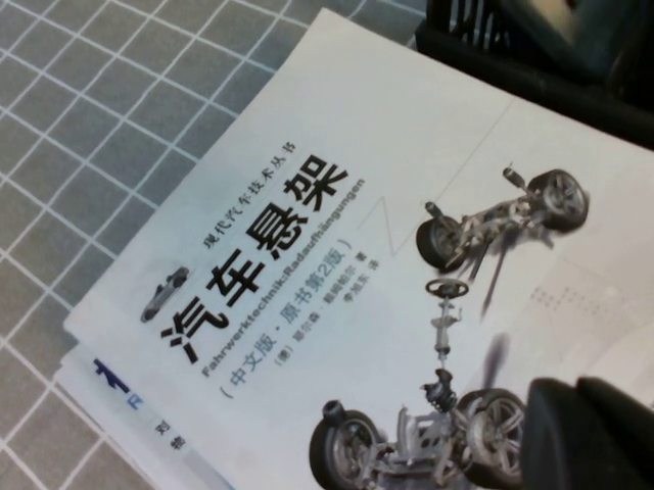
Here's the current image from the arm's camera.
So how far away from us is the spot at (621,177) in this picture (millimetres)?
Looks like 230 mm.
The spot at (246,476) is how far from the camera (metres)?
It's roughly 0.219 m from the lens.
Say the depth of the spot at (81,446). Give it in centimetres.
That's 30.0 cm.
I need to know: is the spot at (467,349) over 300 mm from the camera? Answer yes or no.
no
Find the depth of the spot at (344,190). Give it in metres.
Looks like 0.258 m.
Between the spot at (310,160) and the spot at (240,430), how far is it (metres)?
About 0.116 m, straight-line.
